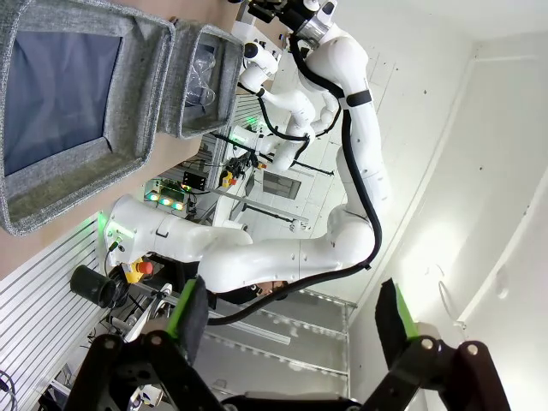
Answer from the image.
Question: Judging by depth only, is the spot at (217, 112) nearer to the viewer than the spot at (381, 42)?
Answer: yes

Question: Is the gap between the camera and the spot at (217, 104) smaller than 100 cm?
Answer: yes

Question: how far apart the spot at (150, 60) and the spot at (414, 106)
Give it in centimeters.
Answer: 340.6 cm

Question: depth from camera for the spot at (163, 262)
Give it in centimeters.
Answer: 266.5 cm

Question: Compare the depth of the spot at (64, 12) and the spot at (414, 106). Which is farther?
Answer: the spot at (414, 106)

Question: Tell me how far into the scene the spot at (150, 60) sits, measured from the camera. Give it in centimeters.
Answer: 39.4 cm

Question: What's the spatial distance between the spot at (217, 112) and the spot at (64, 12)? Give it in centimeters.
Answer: 55.1 cm

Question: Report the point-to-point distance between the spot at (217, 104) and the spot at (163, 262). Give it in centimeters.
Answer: 222.4 cm

